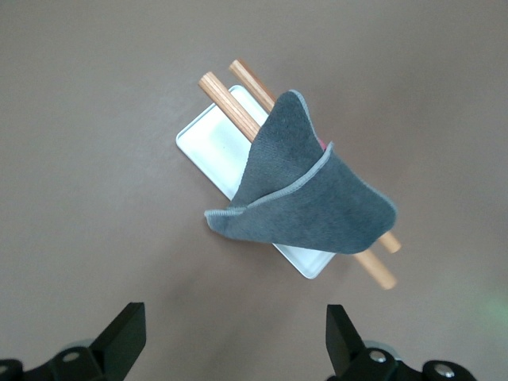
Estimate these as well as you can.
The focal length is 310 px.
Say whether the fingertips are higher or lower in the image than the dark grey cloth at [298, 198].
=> lower
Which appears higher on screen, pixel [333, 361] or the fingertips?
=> the fingertips
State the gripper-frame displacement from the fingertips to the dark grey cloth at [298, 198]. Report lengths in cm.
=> right: 3.9cm; up: 5.5cm; forward: 5.1cm
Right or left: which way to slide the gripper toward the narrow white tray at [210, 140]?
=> left
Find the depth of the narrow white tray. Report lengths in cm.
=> roughly 36.1cm
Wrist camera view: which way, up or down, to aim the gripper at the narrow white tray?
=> up
